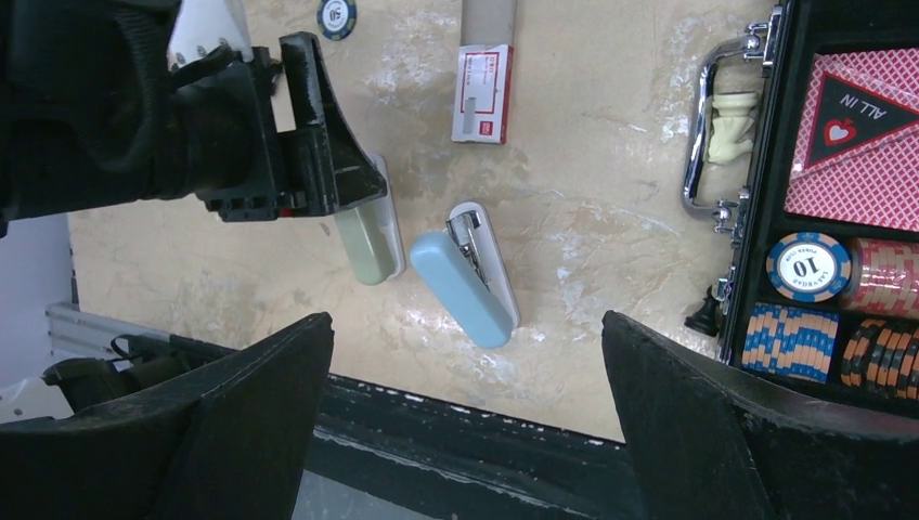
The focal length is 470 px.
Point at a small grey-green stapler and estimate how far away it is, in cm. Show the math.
Location: (369, 244)
Endpoints: (337, 226), (395, 215)
Size in the image = √((395 − 337)² + (226 − 215)²) = 59 px
Real size ≈ 4.9 cm
Depth = focal length × real size ÷ size in the image = 470 × 4.9 ÷ 59 = 39.0 cm
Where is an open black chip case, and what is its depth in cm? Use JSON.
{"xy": [759, 195], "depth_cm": 25.6}
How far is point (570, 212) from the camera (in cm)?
34.0
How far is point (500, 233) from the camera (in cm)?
36.6
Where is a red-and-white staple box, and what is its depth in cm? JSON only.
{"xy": [482, 92], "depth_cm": 34.0}
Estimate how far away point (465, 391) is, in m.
0.40
